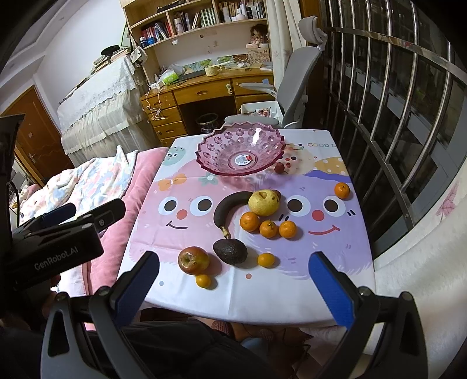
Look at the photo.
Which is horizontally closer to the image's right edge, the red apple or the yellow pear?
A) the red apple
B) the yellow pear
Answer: B)
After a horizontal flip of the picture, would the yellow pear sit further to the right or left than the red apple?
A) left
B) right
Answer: A)
